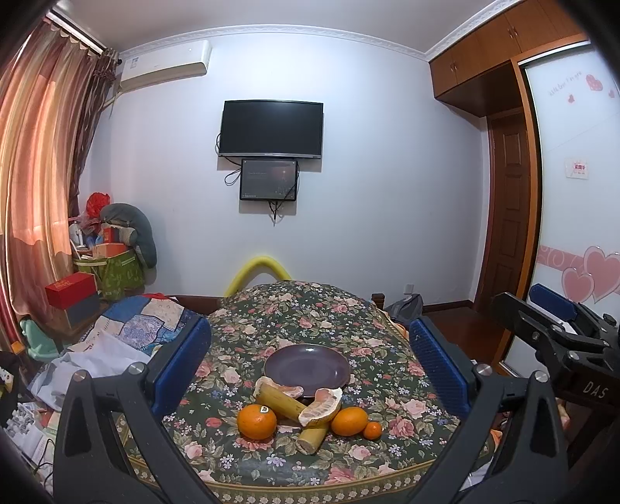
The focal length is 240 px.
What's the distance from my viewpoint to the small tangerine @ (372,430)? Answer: About 301 millimetres
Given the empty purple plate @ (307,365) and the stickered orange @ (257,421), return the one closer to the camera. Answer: The stickered orange
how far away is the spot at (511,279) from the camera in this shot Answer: About 1537 millimetres
